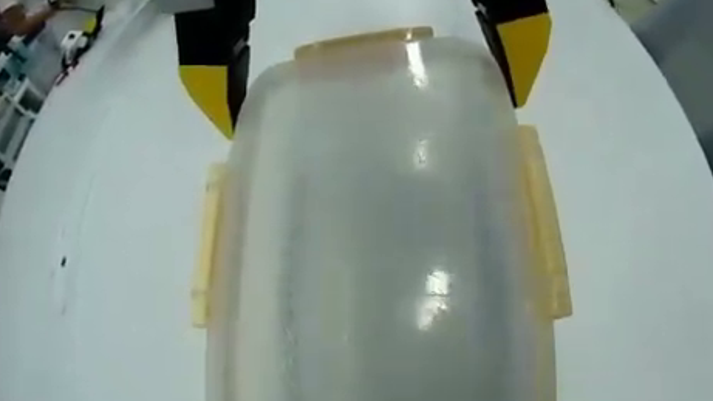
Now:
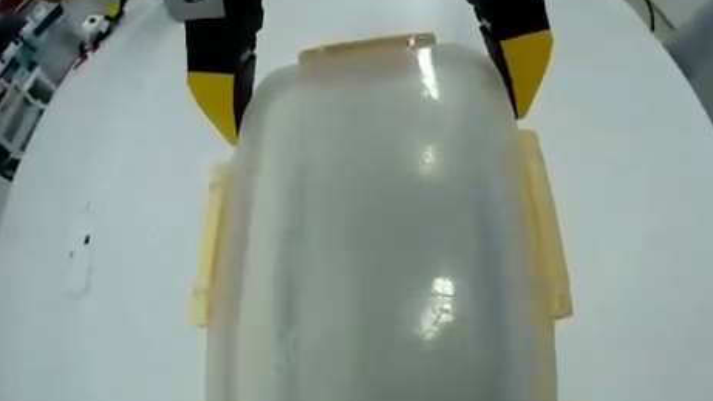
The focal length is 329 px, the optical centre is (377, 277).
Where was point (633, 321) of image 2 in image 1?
[559, 344]
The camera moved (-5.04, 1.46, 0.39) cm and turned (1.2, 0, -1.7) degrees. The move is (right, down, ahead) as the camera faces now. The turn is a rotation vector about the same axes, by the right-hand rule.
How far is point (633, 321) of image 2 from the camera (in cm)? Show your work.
Match in image 1: (559, 344)
Lens distortion: too large to triangulate
Depth ≈ 13.8 cm
